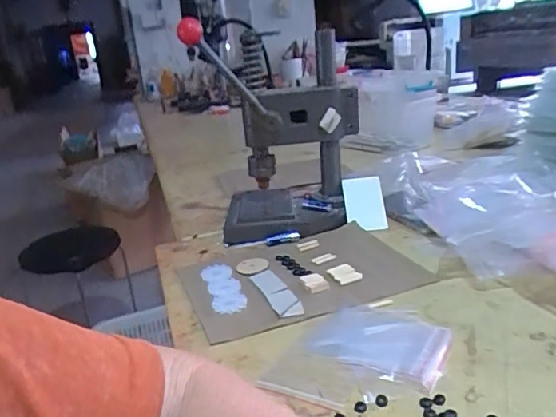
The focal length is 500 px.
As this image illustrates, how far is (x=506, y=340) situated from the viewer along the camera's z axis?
475mm

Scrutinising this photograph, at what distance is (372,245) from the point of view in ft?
2.31

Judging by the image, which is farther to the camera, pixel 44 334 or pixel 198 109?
pixel 198 109

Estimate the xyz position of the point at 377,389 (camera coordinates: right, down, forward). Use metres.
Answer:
(0.084, 0.152, 0.420)

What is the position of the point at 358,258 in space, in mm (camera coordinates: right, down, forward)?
(106, 66, 659)

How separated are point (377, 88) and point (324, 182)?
659mm

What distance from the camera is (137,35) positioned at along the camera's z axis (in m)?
2.69

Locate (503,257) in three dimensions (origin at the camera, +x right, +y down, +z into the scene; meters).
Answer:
(0.275, 0.060, 0.608)

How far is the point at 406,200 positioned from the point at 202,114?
1.43 meters

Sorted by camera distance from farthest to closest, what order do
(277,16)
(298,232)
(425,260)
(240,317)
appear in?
(277,16) → (298,232) → (425,260) → (240,317)

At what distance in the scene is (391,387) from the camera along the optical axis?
0.42 meters

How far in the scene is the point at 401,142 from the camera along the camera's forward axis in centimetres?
124.1

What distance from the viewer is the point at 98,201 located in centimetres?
224.4

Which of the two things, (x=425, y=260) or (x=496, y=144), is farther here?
(x=496, y=144)

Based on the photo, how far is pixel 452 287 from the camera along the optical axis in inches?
22.82

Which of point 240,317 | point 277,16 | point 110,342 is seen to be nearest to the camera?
point 110,342

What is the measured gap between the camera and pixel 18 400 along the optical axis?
8.33 inches

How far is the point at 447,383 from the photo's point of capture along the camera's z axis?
1.394 feet

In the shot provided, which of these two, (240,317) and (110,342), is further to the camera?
(240,317)

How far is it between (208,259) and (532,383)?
1.393 ft

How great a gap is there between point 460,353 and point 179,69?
229.1 cm

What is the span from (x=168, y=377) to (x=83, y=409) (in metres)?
0.05

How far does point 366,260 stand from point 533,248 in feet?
0.65
